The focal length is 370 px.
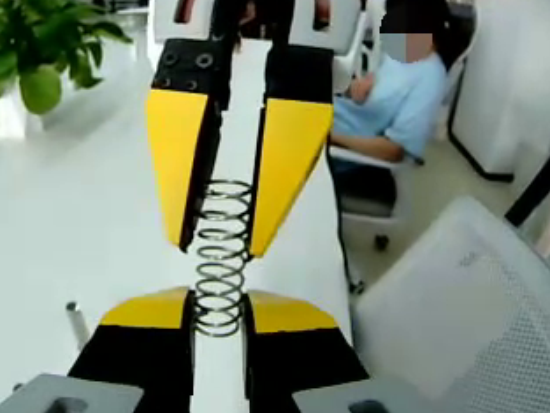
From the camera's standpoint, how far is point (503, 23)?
81.68 inches

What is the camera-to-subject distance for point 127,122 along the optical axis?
67.8 cm

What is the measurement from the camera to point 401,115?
3.345ft

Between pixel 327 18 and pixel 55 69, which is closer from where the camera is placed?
pixel 327 18

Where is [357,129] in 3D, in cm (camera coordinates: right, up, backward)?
(25.7, 22.8, -110.8)

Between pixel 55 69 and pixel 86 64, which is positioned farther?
pixel 86 64

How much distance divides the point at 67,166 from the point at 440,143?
3.061 metres

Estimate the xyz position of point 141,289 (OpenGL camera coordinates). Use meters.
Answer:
(-0.129, -0.087, -0.350)

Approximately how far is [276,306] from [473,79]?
315.2 centimetres

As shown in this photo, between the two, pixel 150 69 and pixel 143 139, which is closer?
pixel 143 139

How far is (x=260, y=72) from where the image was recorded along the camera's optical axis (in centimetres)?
108.3

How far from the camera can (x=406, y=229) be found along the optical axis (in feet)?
6.102

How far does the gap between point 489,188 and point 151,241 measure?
255.2 centimetres

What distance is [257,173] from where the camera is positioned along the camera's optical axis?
10.9 centimetres

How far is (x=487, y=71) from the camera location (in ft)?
7.857

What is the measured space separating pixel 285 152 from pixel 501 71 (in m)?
2.830

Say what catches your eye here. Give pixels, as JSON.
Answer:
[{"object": "spring", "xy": [224, 248]}]

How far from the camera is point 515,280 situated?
22.5 centimetres
